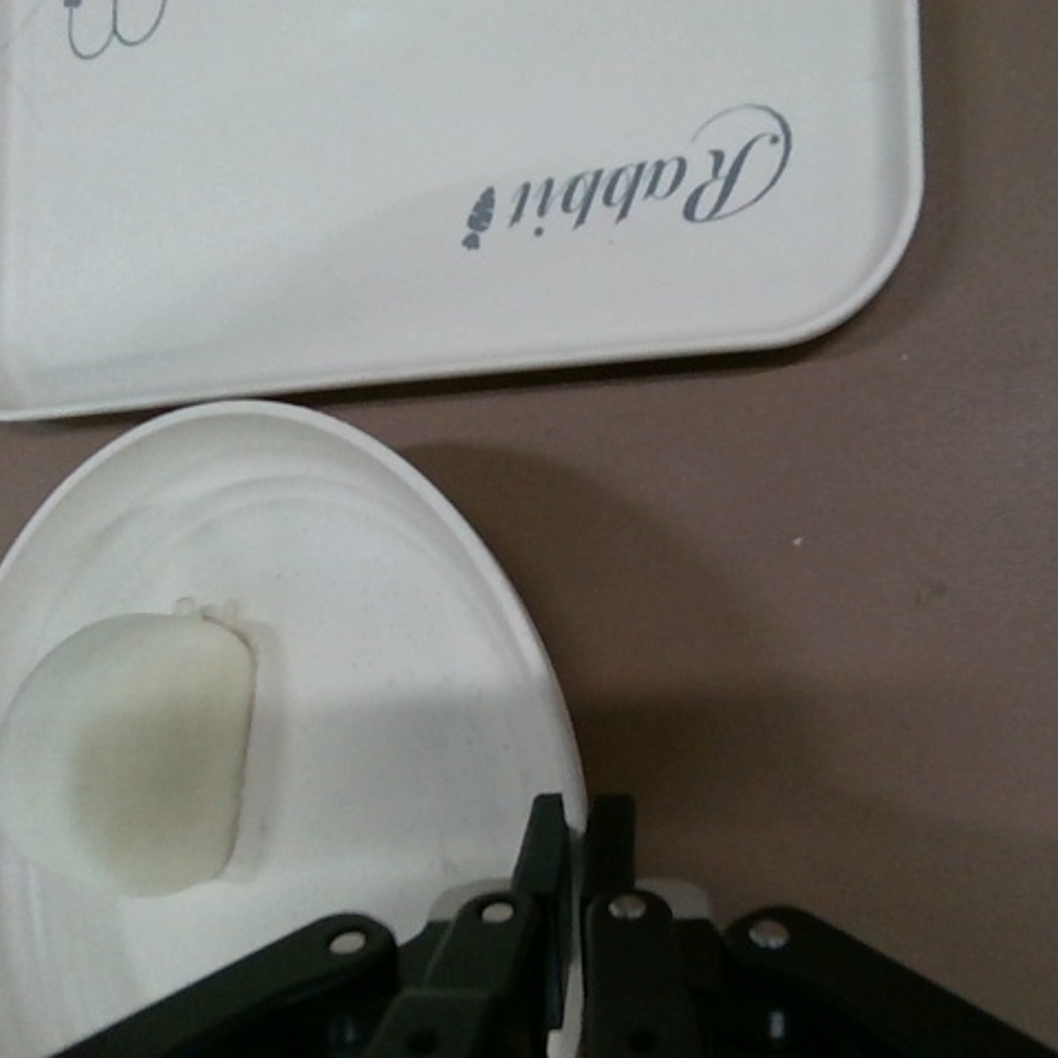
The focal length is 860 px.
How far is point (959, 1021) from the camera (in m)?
0.093
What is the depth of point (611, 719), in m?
0.203
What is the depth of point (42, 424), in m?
0.273
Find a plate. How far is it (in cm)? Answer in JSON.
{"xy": [371, 726], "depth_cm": 20.3}
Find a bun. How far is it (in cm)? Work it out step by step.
Pixel: (133, 757)
Opposite edges: (105, 888), (139, 613)
Size in the image = √((139 - 105)² + (888 - 613)²) = 277 px
Physical size ≈ 6.0 cm
Distance = focal length × physical size / size in the image = 860 × 6.0 / 277 = 18.6 cm
